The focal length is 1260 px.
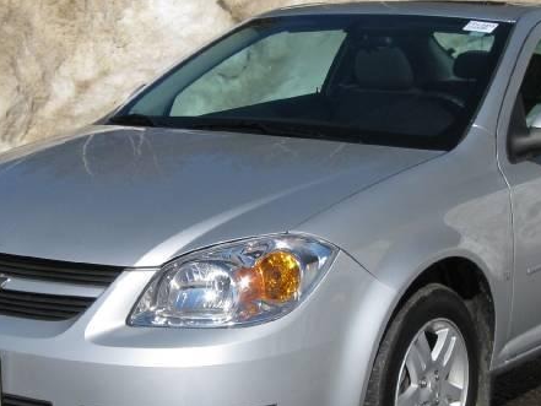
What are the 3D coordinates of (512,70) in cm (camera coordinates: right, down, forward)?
(87, -48, 456)

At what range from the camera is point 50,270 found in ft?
11.6

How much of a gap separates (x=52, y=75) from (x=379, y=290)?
8.19m

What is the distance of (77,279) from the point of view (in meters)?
3.49

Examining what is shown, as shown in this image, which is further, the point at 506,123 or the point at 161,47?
the point at 161,47

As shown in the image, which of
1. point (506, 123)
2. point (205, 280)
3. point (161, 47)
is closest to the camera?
point (205, 280)

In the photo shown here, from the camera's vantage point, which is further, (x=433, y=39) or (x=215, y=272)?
(x=433, y=39)

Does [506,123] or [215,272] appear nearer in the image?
[215,272]

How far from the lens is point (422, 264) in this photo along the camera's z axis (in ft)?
12.3

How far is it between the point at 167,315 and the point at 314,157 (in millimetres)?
915

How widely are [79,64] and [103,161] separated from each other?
24.8ft

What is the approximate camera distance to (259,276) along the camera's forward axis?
345cm

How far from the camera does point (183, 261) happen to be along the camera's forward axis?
3437mm

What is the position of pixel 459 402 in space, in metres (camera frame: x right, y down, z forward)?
(0.62, 0.65, 4.09)

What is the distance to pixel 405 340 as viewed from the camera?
3729 millimetres

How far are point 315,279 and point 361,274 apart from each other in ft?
0.52

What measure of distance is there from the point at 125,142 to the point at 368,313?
1.35 meters

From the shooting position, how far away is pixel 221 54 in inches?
210

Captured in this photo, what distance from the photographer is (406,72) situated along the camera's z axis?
4716 millimetres

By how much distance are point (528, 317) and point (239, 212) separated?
4.39 feet

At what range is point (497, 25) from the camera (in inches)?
190

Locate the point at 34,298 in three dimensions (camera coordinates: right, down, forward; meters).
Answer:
(-0.66, 0.27, 3.53)

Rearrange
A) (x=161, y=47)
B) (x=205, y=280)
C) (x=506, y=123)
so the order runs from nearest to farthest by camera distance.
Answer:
(x=205, y=280)
(x=506, y=123)
(x=161, y=47)
